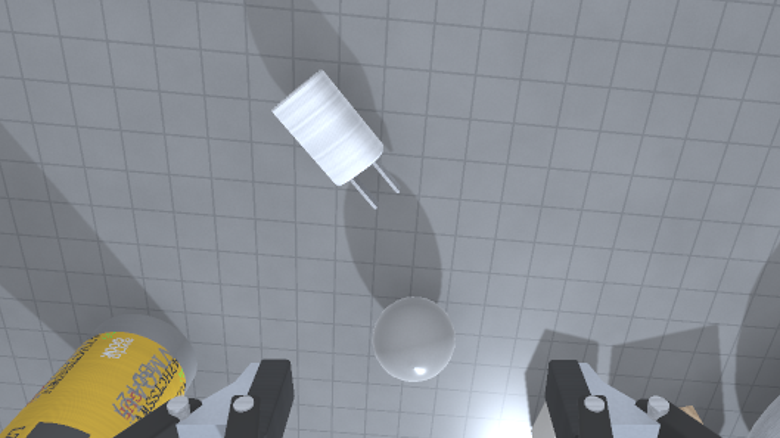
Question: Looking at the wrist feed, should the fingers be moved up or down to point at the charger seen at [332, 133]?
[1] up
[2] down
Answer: [1] up

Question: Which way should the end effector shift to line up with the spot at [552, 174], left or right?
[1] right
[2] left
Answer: [1] right

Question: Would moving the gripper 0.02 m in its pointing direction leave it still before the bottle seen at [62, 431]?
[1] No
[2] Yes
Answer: [2] Yes

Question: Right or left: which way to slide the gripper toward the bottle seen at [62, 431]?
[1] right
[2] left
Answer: [2] left

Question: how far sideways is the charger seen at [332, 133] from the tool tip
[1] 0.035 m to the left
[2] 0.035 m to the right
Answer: [1] 0.035 m to the left

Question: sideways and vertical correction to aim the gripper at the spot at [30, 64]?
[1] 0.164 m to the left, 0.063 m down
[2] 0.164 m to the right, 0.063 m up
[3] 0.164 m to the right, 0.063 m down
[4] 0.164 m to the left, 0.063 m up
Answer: [4] 0.164 m to the left, 0.063 m up

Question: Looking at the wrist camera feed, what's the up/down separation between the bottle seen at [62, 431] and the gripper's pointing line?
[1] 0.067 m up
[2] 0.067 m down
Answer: [2] 0.067 m down

